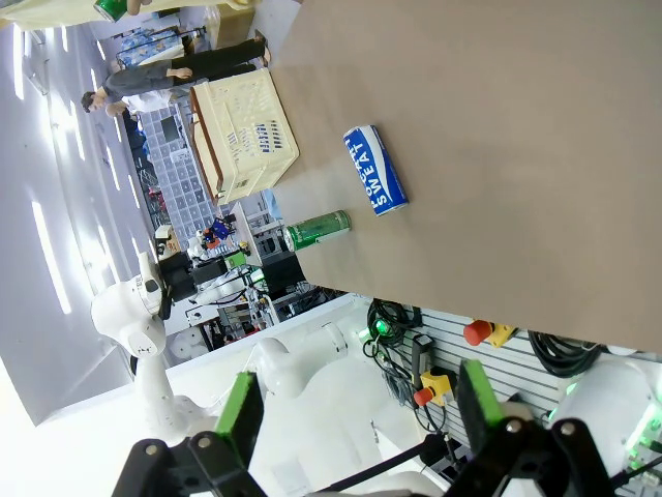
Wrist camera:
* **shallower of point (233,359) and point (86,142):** point (233,359)
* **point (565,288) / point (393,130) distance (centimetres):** 30.4
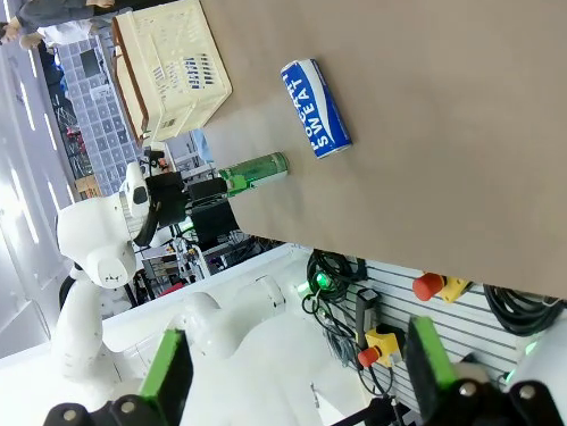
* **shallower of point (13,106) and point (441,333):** point (441,333)
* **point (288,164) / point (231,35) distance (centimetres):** 27.6
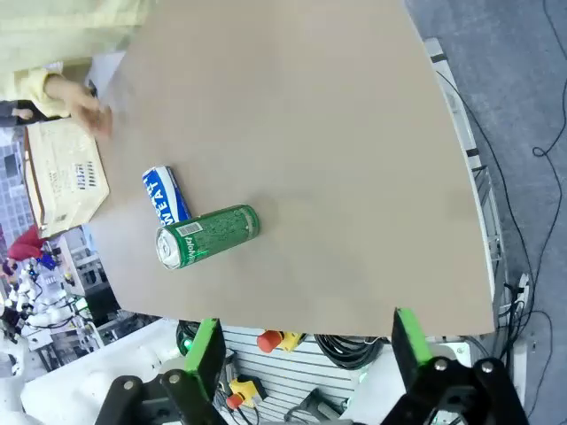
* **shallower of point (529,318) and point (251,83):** point (251,83)
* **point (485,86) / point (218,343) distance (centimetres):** 99.6
